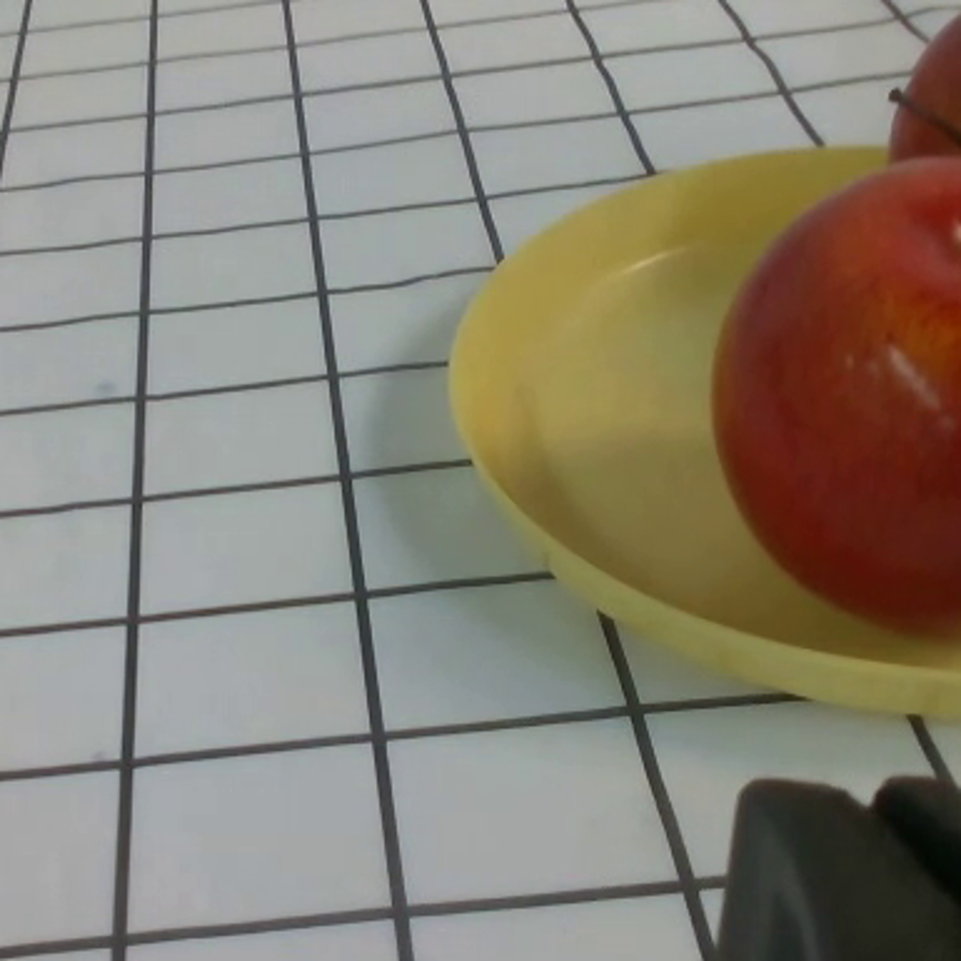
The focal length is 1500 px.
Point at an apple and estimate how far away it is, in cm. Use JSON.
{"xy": [899, 405], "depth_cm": 24.1}
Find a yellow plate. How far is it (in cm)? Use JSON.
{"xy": [600, 430], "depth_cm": 33.8}
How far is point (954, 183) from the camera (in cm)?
25.5
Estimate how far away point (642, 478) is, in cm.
32.4
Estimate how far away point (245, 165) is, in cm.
45.6
